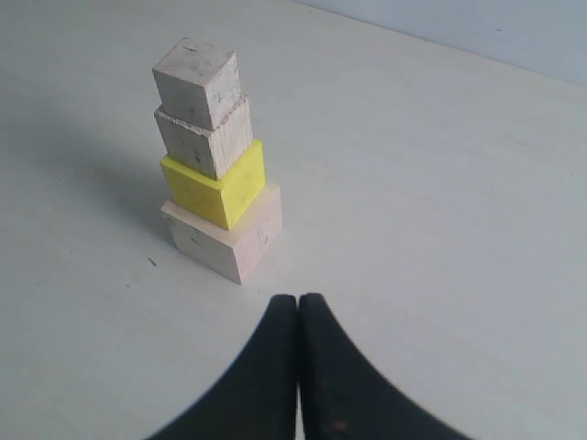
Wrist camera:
(1) From this vantage point, how far off is point column 439, row 300? I need it in cm.
Solution: 43.9
(2) Estimate how far from the lens point column 122, row 128 is. I need it in cm.
Solution: 58.6
(3) Tell me which of point column 58, row 363 and point column 351, row 219 is more distant from the lens.
Solution: point column 351, row 219
(4) Let me know the depth of point column 505, row 131. I need it in cm.
Solution: 56.2
(5) Depth reading at point column 284, row 411? I need it in cm.
Solution: 6.7
(6) Give me the range from the camera to point column 451, row 258. I need it in cm.
Solution: 46.5
